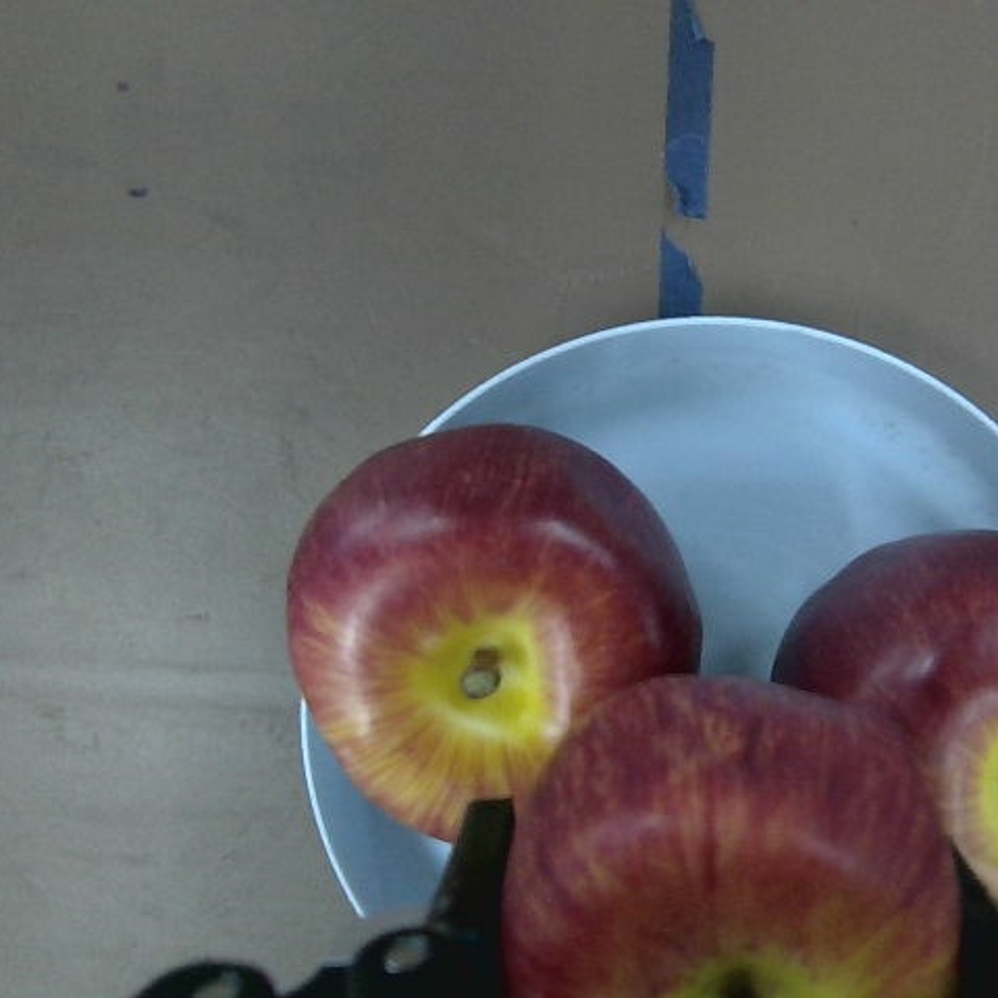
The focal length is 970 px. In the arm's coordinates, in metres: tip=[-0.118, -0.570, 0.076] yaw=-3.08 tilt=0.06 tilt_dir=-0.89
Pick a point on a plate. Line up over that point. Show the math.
Plate: pixel (791, 448)
Spot straight below the gripper: (682, 715)
Offset right in the image ≈ 0.026 m
Offset up in the image ≈ 0.066 m
Image right, in the arm's axes = (cos(yaw), sin(yaw)) = (cos(-3.08), sin(-3.08)) = (-0.998, -0.062)
Image up, in the arm's axes = (-sin(yaw), cos(yaw)) = (0.062, -0.998)
Move = offset right · image right + offset up · image up = 0.026 · (-0.998, -0.062) + 0.066 · (0.062, -0.998) = (-0.022, -0.067) m
Goal = tip + move = (-0.118, -0.570) + (-0.022, -0.067) = (-0.140, -0.637) m
Distance to move = √((-0.022)² + (-0.067)²) = 0.071 m
Already lined up (within 0.02 m)? 0.071 ≥ 0.02, so no
